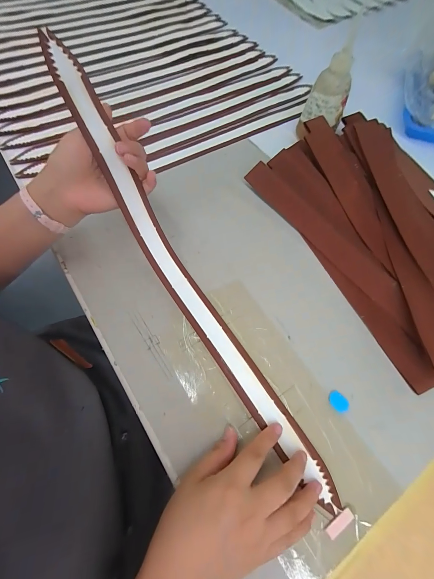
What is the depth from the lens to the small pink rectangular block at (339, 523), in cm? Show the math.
Edges: (351, 511), (327, 535)
Actual span parallel to the image plane ≈ 3.2 cm
Apparent span = √((351 - 327)² + (535 - 511)²) = 34 px
Focal length ≈ 260 px
Distance = focal length · actual span / apparent span = 260 · 3.2 / 34 = 24.5 cm
